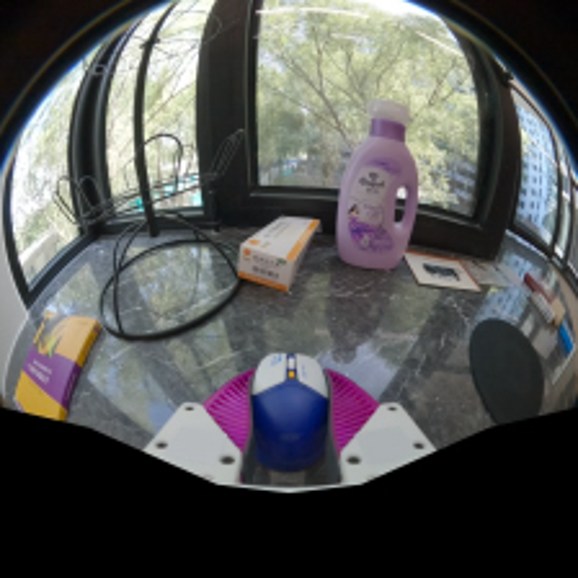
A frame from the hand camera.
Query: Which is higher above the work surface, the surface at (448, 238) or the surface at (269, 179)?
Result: The surface at (269, 179).
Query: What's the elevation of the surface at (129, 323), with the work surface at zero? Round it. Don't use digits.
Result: Zero centimetres.
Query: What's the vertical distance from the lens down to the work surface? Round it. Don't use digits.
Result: Nineteen centimetres.
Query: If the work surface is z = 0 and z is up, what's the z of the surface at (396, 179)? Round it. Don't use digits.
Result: Fifteen centimetres.
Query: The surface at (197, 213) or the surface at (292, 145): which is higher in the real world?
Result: The surface at (292, 145).
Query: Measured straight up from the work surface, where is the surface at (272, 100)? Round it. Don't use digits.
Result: Twenty-nine centimetres.
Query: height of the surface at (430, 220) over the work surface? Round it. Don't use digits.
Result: Seven centimetres.
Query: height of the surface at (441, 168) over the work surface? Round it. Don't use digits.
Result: Nineteen centimetres.
